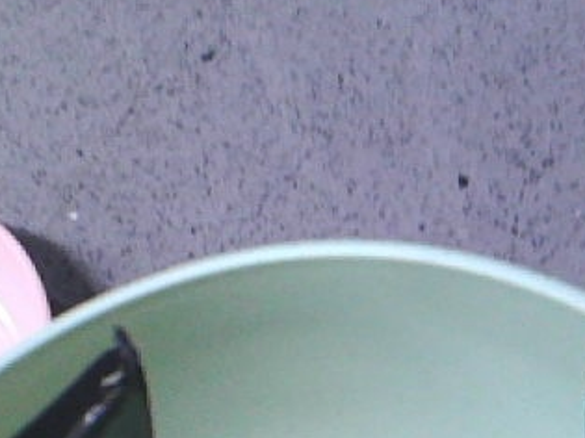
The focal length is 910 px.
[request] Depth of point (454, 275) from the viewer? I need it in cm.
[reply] Depth: 16.2 centimetres.
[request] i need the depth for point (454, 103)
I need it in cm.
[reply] It's roughly 31.5 centimetres from the lens.
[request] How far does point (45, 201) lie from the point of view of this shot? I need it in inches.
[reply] That's 13.3 inches.
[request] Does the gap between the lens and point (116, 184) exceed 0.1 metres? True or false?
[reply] true
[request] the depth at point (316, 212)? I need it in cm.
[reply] Around 30.1 centimetres.
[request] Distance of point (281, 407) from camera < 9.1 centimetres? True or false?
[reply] false
